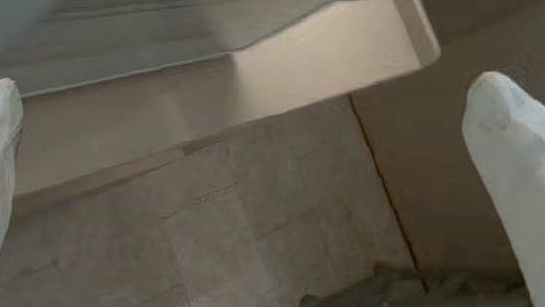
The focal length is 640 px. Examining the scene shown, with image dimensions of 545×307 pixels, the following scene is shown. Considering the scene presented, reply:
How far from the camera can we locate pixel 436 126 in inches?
95.71

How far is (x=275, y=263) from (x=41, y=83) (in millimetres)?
1674

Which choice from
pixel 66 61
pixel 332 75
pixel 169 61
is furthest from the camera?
pixel 332 75

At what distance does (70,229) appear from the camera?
57.72 inches

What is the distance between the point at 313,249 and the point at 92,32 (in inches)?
75.50

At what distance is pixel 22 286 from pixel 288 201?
0.987 m

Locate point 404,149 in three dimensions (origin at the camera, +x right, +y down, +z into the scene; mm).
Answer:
(489, -17, 2530)

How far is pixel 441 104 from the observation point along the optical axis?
2.388 metres

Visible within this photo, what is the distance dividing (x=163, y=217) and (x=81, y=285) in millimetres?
310

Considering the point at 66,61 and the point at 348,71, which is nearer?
the point at 66,61

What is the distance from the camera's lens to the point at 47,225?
1.417 metres

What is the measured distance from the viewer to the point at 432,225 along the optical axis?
100.58 inches

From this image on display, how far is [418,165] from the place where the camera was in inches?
98.86

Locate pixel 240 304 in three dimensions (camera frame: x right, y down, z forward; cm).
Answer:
(-9.9, 43.6, 188.2)

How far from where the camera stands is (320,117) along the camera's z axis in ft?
7.731

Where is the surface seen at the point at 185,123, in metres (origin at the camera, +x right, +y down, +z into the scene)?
(-0.078, -0.026, 0.562)

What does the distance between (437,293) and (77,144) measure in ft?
6.020

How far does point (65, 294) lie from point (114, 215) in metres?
0.235

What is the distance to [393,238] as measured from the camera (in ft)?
8.660

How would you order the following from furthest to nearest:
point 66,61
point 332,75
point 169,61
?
point 332,75
point 169,61
point 66,61

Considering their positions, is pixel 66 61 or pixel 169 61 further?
pixel 169 61

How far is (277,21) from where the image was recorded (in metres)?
0.538
